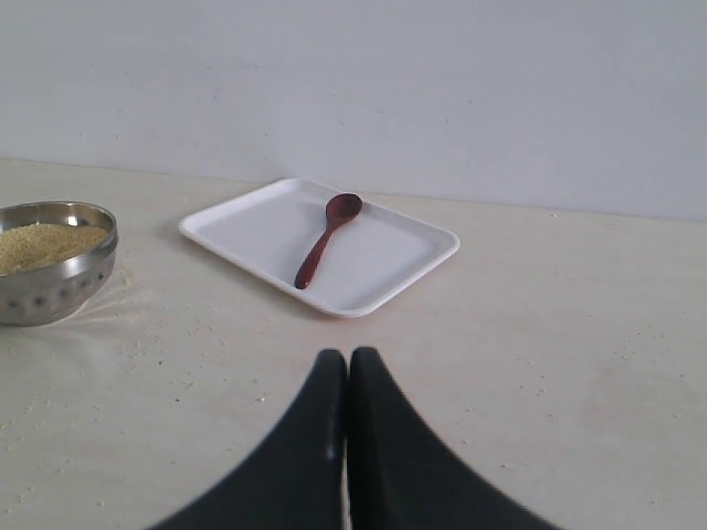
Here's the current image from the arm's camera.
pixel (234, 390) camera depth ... 388 mm.
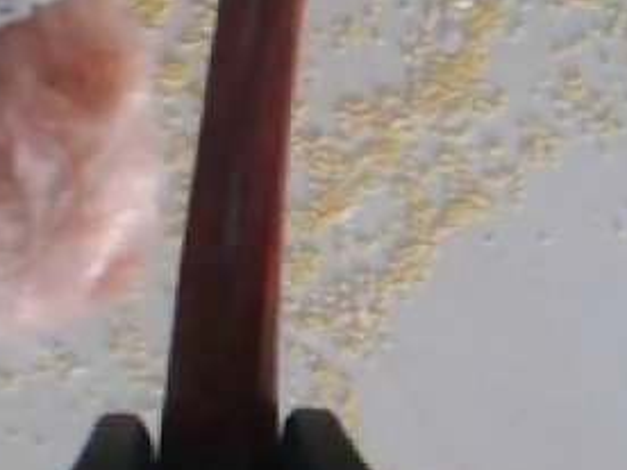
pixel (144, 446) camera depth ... 106 mm.
